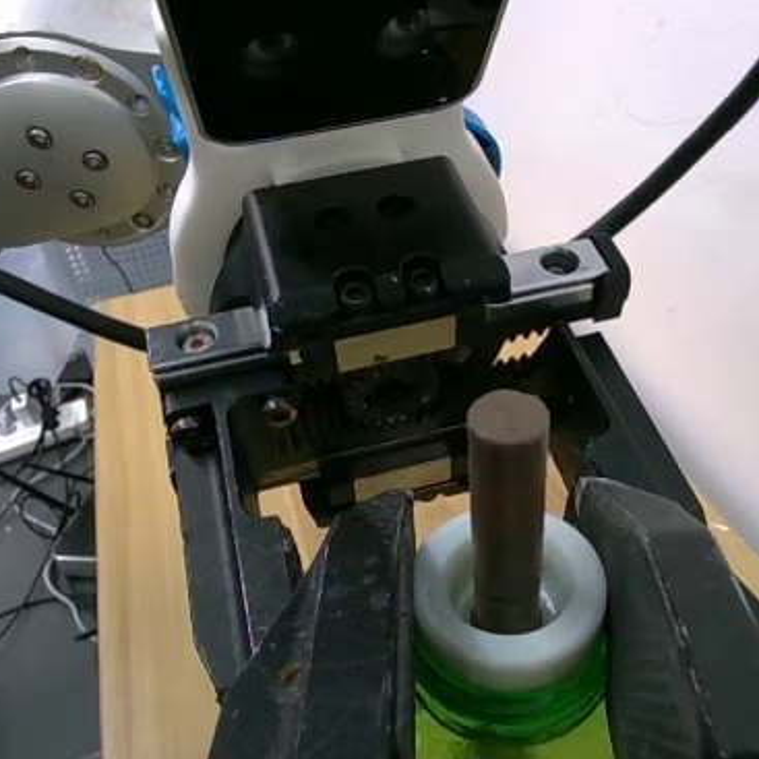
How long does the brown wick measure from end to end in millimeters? 25 millimeters.
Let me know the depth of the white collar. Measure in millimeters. 79 millimeters.
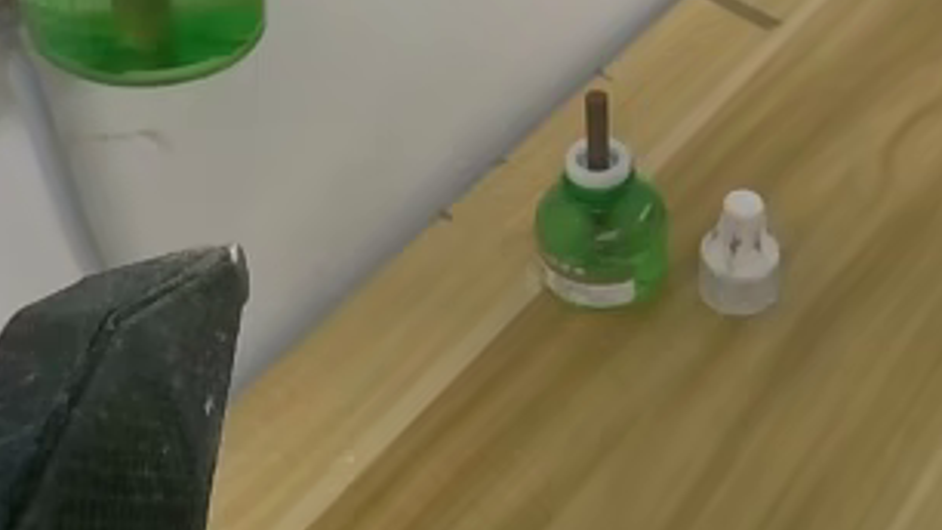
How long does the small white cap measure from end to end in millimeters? 43 millimeters.
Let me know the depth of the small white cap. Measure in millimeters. 402 millimeters.
